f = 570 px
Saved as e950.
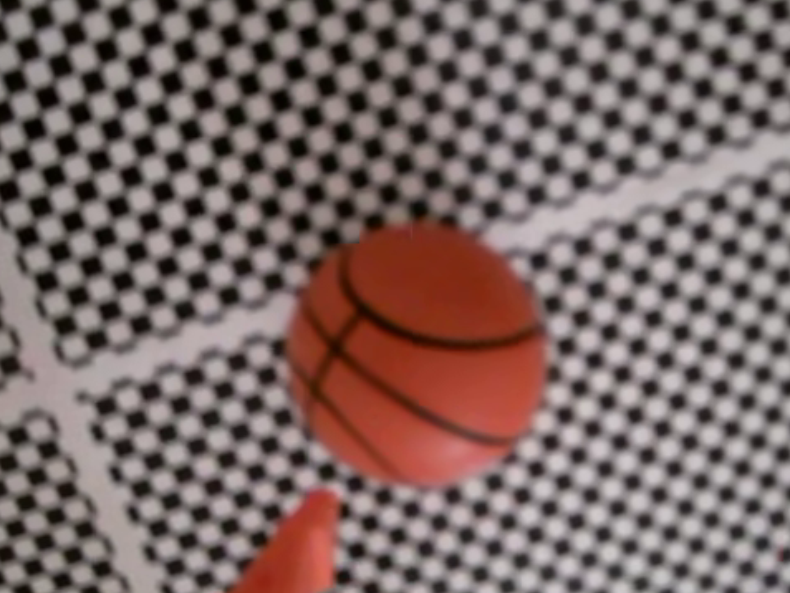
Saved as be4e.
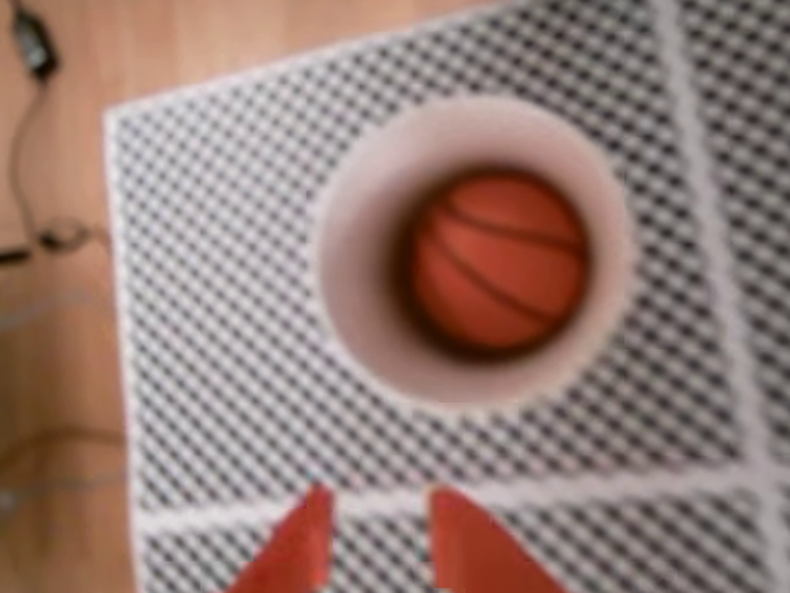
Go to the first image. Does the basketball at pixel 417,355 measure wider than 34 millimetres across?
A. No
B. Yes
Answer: B
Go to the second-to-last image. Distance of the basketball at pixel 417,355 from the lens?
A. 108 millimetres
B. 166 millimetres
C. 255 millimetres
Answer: A
